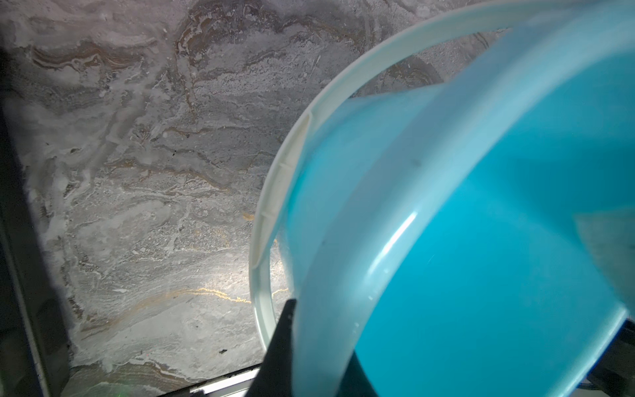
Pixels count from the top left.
Measured from the camera, the spot at (122, 263) is 21.1 centimeters away.
Seen from the camera, of the spot at (145, 328) and the spot at (533, 308) the further one is the spot at (145, 328).
The estimated depth of the spot at (63, 293) from the camera is 19.9 centimeters.
